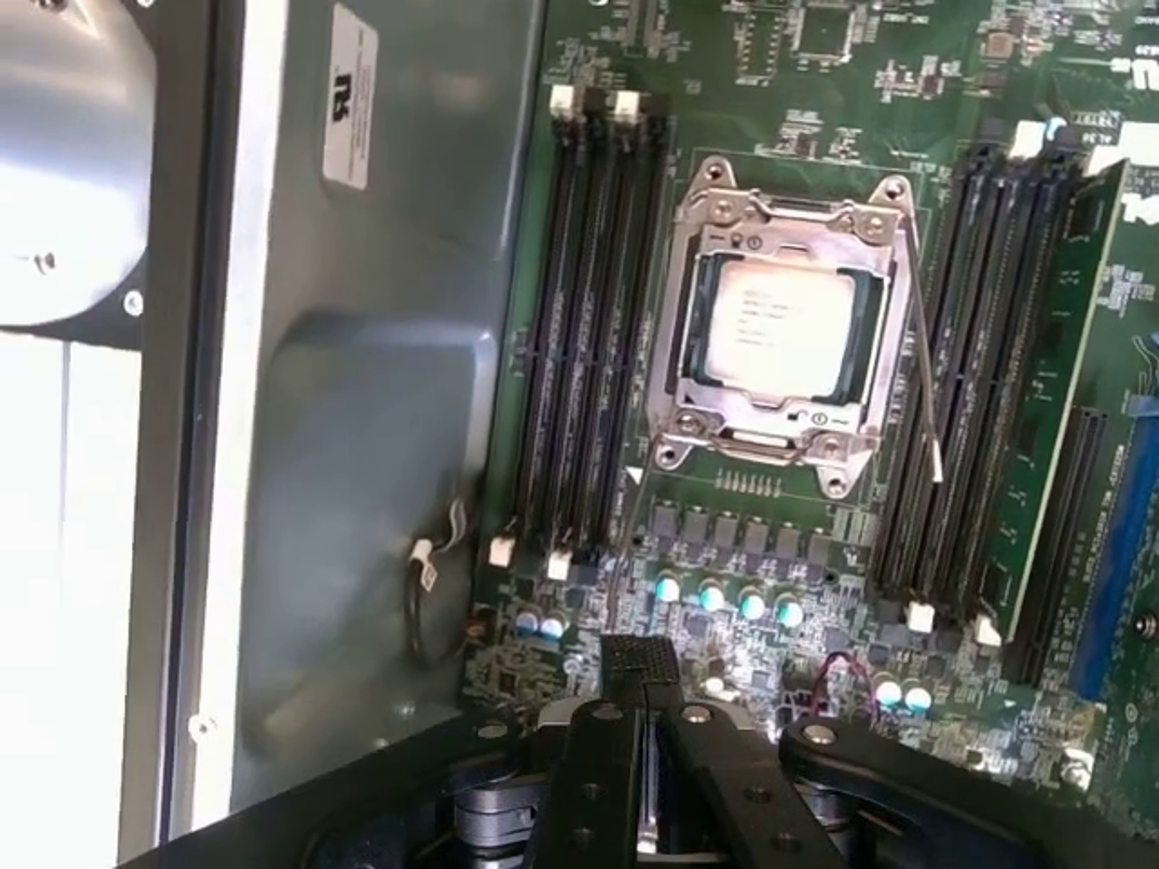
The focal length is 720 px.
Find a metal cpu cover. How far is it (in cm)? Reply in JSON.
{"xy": [786, 294], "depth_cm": 22.4}
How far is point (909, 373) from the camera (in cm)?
22.6
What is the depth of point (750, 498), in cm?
24.1
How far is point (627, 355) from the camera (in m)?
0.239
